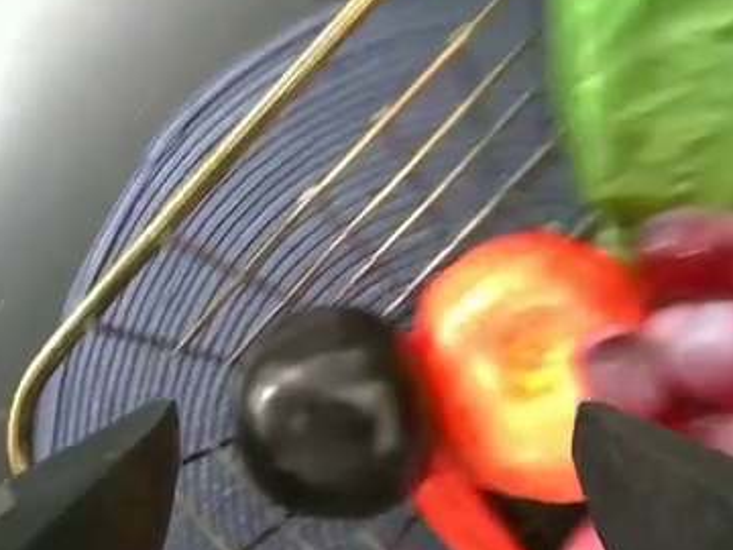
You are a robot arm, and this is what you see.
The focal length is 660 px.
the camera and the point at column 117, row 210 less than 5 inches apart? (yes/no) no
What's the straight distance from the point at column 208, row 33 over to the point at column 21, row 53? roughly 3.5 inches
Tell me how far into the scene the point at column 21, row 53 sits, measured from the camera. About 11.2 inches.
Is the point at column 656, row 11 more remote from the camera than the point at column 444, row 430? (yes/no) no
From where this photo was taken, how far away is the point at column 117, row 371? Roughly 10.0 inches.
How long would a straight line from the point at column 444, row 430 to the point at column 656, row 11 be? Looks like 4.1 inches.
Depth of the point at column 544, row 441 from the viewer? 6.1 inches, roughly.
